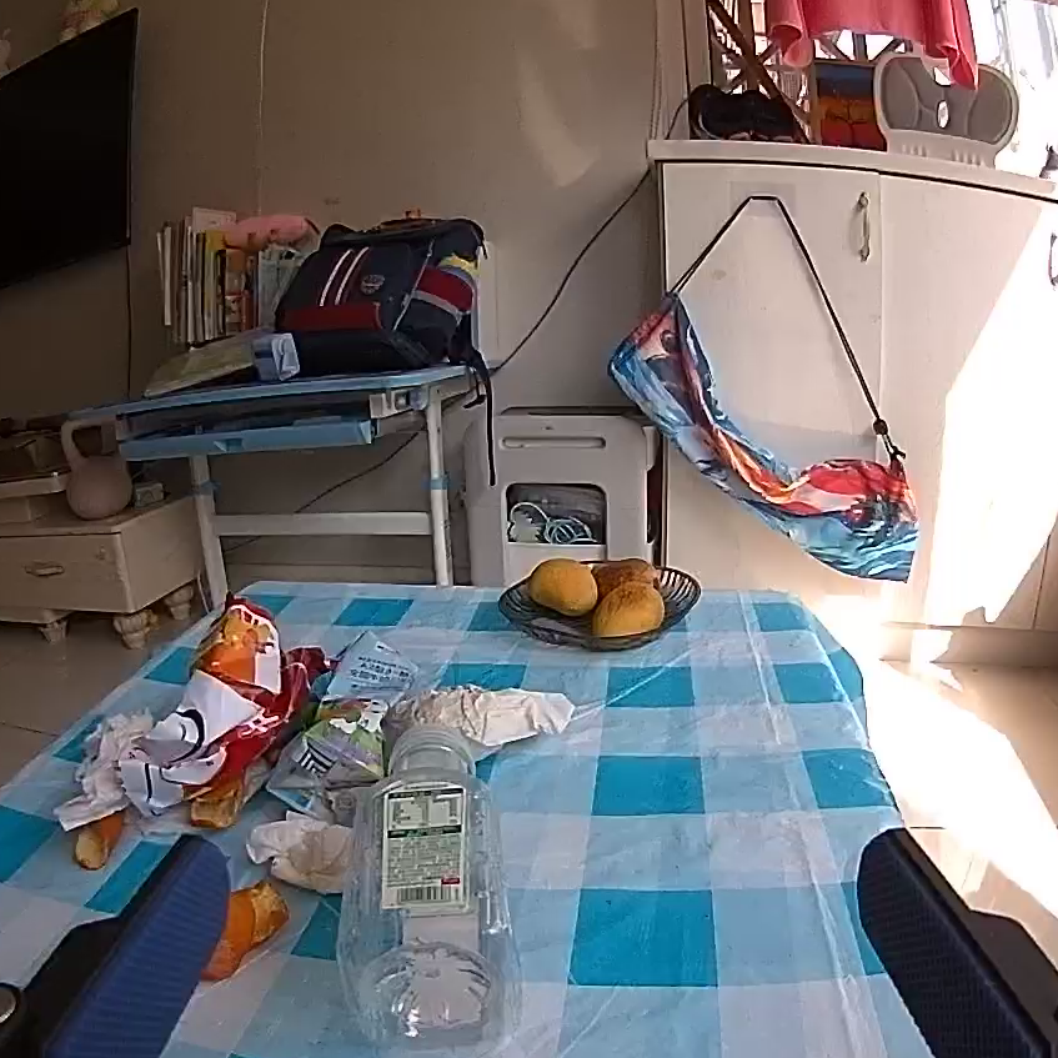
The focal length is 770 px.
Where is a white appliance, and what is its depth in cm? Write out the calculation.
Pixel: (572, 469)
Endpoints: (466, 497), (648, 497)
Size in pixels = 648 - 466 = 182 px
True size ≈ 35.5 cm
Depth = focal length * true size / size in pixels = 770 * 35.5 / 182 = 150.2 cm
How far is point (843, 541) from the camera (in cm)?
132.5
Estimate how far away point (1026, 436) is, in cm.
122.4
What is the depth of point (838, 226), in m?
1.164
